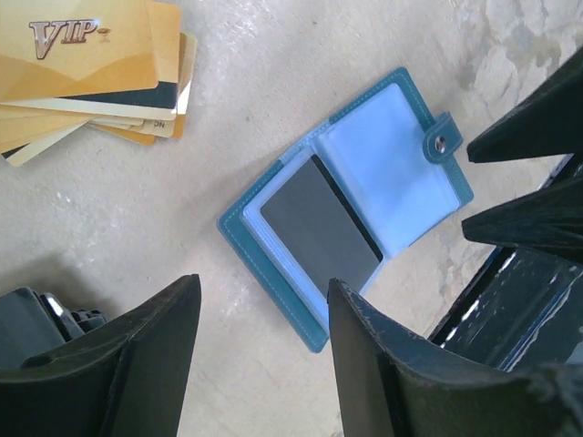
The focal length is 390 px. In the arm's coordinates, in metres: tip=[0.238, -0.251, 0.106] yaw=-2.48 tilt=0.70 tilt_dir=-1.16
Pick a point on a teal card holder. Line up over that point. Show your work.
Teal card holder: pixel (383, 146)
Where the gripper would land: (240, 243)
Offset right in the picture ≈ 0.090 m
Offset up in the picture ≈ 0.055 m
Picture right, in the arm's axes = (cos(yaw), sin(yaw)) = (cos(-2.48), sin(-2.48)) = (-0.789, -0.614)
Picture up, in the arm's axes = (-sin(yaw), cos(yaw)) = (0.614, -0.789)
Move = offset right × picture right + offset up × picture up = 0.090 × (-0.789, -0.614) + 0.055 × (0.614, -0.789) = (-0.037, -0.099) m
Target = tip + move = (0.238, -0.251) + (-0.037, -0.099) = (0.201, -0.350) m
Distance to move = √((-0.037)² + (-0.099)²) = 0.106 m
Lined up already (within 0.02 m)? 0.106 ≥ 0.02, so no
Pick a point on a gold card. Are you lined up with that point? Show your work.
Gold card: pixel (32, 49)
Where the gripper would land: (240, 243)
Offset right in the picture ≈ -0.094 m
Offset up in the picture ≈ 0.095 m
Picture right, in the arm's axes = (cos(yaw), sin(yaw)) = (cos(-2.48), sin(-2.48)) = (-0.789, -0.614)
Picture up, in the arm's axes = (-sin(yaw), cos(yaw)) = (0.614, -0.789)
Move = offset right × picture right + offset up × picture up = -0.094 × (-0.789, -0.614) + 0.095 × (0.614, -0.789) = (0.132, -0.017) m
Target = tip + move = (0.238, -0.251) + (0.132, -0.017) = (0.370, -0.268) m
Distance to move = √(0.132² + (-0.017)²) = 0.133 m
Lined up (within 0.02 m)? 0.133 ≥ 0.02, so no
